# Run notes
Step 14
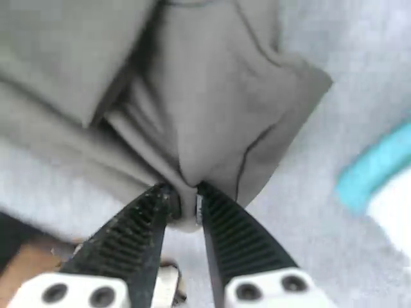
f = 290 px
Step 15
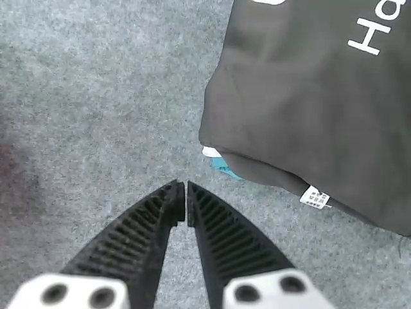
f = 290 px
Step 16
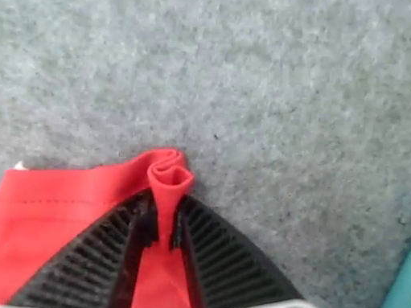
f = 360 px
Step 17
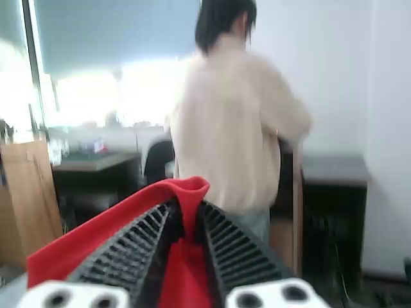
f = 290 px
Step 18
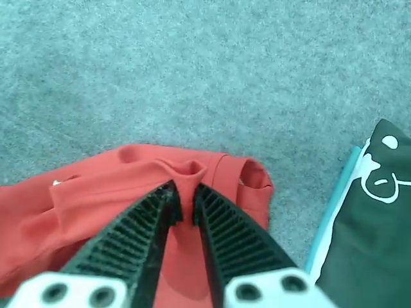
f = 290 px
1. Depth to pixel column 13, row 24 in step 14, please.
14cm
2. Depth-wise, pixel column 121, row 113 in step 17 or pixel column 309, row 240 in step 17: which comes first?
pixel column 309, row 240 in step 17
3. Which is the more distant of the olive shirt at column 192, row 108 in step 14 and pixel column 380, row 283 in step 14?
pixel column 380, row 283 in step 14
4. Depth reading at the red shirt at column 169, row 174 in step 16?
11cm
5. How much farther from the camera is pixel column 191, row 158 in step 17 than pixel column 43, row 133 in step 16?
93cm
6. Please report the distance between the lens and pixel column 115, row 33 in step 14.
13cm
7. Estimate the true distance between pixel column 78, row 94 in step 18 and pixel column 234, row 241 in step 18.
21cm
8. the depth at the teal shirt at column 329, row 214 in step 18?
24cm
